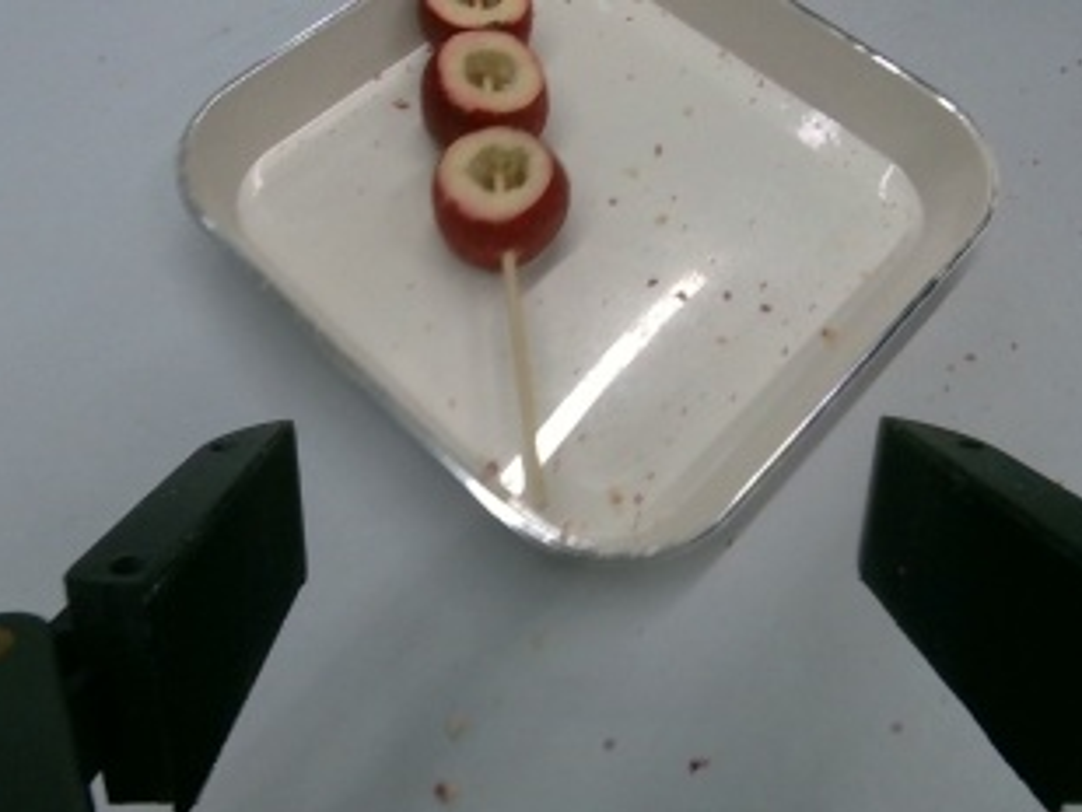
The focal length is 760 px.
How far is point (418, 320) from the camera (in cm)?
17.3
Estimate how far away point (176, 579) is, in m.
0.068
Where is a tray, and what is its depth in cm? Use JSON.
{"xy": [782, 173], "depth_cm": 19.3}
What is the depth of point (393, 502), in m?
0.159
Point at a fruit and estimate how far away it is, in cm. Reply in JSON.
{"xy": [502, 187], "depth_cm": 17.1}
